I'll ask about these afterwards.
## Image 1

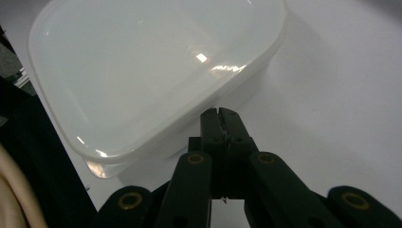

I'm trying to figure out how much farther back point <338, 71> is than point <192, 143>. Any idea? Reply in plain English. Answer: Approximately 5.4cm.
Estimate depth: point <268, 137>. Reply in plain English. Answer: Roughly 14.3cm.
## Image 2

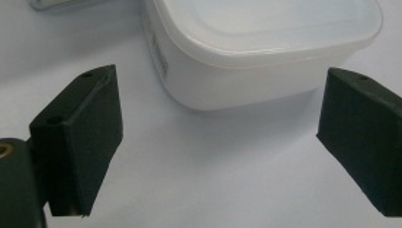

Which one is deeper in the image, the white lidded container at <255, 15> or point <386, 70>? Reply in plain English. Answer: It's point <386, 70>.
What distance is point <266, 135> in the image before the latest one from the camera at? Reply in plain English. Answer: I'd estimate 14.4cm.
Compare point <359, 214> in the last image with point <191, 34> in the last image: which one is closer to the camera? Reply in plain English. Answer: It's point <191, 34> in the last image.
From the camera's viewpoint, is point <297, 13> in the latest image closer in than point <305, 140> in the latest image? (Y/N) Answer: Y
